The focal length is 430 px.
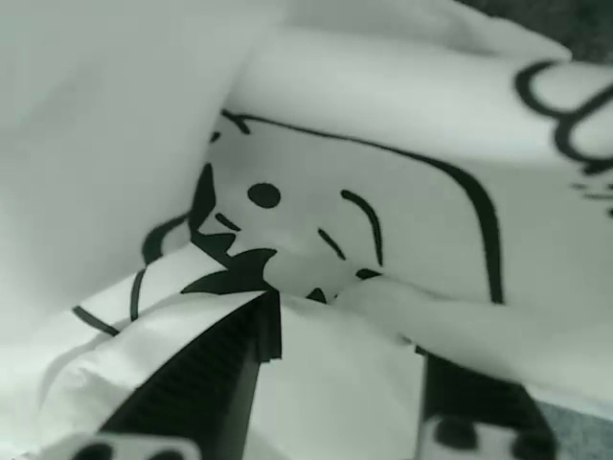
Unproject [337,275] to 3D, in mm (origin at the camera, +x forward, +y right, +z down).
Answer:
(139, 10, 15)

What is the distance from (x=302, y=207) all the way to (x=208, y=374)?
55 mm

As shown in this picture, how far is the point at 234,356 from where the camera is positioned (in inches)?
4.06

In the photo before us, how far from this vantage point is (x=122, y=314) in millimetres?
143

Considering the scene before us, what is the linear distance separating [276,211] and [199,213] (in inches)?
0.96

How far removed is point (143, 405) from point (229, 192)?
0.214ft

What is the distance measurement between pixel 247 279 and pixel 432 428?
0.083 metres

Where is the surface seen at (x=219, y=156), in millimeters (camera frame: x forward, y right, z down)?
(123, -25, -21)

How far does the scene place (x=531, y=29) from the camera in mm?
111

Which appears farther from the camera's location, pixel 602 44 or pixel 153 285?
pixel 153 285

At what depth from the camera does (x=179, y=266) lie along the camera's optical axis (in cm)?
14.2

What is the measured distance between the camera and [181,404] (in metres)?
0.087

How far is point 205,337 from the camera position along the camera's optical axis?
0.352 ft

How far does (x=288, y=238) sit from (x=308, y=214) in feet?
0.040

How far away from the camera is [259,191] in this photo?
0.424 feet

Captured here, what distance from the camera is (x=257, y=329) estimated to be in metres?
0.115

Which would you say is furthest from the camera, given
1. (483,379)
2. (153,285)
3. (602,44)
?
(153,285)

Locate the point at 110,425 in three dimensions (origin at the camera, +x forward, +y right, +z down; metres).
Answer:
(0.080, -0.036, 0.036)

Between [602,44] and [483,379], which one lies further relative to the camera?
[602,44]

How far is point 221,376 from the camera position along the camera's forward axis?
96 millimetres

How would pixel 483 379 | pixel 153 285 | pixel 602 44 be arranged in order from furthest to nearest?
pixel 153 285
pixel 602 44
pixel 483 379

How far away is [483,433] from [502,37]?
93 millimetres

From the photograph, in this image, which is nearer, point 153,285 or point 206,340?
point 206,340
